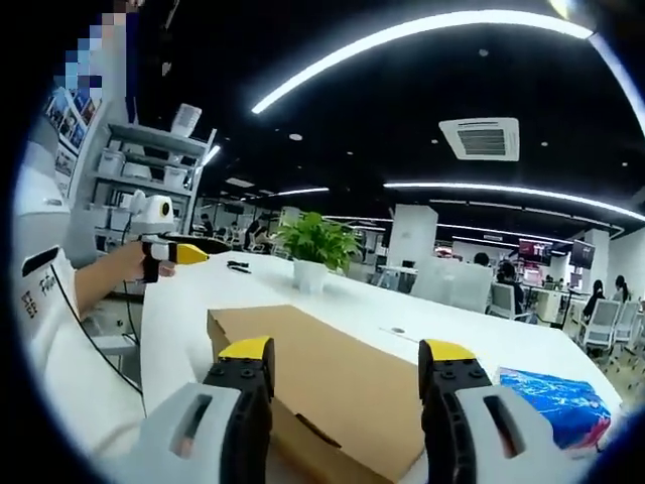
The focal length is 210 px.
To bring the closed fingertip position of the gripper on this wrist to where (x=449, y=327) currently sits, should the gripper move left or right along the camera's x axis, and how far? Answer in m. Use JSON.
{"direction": "right", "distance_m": 0.371}

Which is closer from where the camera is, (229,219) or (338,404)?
(338,404)

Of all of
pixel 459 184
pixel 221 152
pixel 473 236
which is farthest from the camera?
pixel 473 236

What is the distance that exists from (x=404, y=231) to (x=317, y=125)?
383.0 cm

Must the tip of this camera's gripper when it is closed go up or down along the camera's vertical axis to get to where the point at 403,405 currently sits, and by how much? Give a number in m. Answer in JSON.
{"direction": "down", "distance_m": 0.075}

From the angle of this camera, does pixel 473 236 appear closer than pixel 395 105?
No

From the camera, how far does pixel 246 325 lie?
0.787 ft

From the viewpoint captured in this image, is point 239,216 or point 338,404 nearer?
point 338,404

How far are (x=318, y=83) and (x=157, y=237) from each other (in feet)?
8.098

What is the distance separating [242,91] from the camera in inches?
79.26

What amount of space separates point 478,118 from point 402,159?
180.3cm

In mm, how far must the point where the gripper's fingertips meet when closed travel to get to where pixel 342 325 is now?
454

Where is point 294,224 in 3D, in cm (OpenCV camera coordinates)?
(-19.1, -9.1, 88.6)

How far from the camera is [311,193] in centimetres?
580.5

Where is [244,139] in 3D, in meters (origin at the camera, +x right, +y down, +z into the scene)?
(-1.821, -2.021, 3.389)

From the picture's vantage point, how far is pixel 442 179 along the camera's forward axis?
3.605 meters

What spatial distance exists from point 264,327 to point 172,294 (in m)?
0.411

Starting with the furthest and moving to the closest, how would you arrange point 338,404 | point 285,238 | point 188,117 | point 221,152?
1. point 221,152
2. point 188,117
3. point 285,238
4. point 338,404

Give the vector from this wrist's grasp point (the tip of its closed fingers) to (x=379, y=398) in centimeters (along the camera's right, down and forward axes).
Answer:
(2.1, 7.1, 1.2)

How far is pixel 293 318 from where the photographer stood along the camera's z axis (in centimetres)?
30.4

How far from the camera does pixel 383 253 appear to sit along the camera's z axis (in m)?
5.730

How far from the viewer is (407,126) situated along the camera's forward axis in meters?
2.393

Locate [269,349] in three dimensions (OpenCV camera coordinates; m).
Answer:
(-0.036, 0.053, 0.096)

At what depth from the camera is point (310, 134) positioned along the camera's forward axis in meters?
3.099

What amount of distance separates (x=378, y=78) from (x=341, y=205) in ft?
13.594

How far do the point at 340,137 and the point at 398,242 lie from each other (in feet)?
11.336

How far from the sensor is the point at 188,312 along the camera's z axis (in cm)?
38.5
